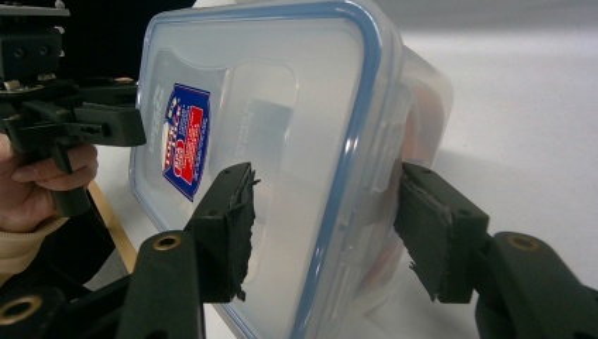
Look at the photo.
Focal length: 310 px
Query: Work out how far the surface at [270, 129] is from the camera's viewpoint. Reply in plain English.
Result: The surface at [270, 129] sits 11.7 cm from the camera.
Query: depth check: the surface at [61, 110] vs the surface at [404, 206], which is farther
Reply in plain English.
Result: Of the two, the surface at [61, 110] and the surface at [404, 206], the farther is the surface at [61, 110].
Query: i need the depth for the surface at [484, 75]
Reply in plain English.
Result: By my estimate, the surface at [484, 75] is 16.6 cm from the camera.
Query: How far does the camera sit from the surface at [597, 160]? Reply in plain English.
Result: The range from the camera to the surface at [597, 160] is 12.4 cm.
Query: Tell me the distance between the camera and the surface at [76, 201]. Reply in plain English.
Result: The scene depth at the surface at [76, 201] is 26.6 cm.
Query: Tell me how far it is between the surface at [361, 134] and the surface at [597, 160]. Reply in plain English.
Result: Straight-line distance, the surface at [361, 134] to the surface at [597, 160]: 11.6 cm.
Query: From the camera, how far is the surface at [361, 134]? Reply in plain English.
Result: Along the camera's viewing axis, the surface at [361, 134] is 7.8 cm out.
